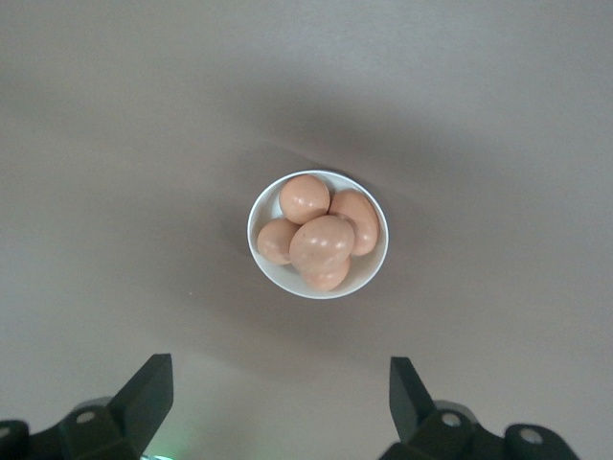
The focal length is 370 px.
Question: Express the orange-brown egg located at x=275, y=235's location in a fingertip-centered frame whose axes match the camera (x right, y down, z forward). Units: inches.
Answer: [-0.7, -2.2, 6.0]

